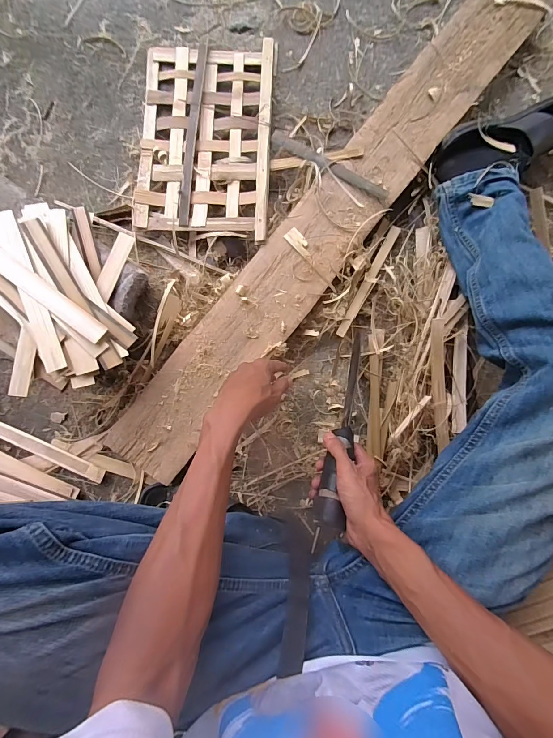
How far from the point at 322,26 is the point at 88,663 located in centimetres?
96.9

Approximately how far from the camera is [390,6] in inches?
25.31

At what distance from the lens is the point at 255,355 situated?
1.850 ft

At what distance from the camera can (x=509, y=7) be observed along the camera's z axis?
594 millimetres

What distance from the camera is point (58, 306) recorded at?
46.2 centimetres

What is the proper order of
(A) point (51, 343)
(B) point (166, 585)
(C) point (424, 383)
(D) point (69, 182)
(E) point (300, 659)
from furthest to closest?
1. (D) point (69, 182)
2. (C) point (424, 383)
3. (A) point (51, 343)
4. (E) point (300, 659)
5. (B) point (166, 585)

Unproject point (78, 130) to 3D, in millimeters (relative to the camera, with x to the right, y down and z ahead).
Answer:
(-354, -425, 615)

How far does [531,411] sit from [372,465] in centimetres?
19.2

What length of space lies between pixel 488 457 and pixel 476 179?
1.437 feet

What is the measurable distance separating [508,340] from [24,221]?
0.678 meters

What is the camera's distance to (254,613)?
35.1cm

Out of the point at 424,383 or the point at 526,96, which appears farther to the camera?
the point at 526,96

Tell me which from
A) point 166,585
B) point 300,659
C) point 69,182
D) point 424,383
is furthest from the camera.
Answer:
point 69,182

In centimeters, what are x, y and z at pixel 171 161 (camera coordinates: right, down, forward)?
(-18.3, -36.0, 59.9)

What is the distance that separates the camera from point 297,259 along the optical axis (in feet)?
1.873

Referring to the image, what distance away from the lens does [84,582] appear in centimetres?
28.8

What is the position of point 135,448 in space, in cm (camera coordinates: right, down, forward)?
(-22.3, 12.6, 54.5)

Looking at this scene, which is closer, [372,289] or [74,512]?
[74,512]

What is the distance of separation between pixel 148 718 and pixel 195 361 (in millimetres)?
411

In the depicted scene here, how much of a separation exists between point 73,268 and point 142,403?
21.9 centimetres

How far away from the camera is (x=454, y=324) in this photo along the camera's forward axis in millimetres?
553

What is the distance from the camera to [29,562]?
0.884 feet
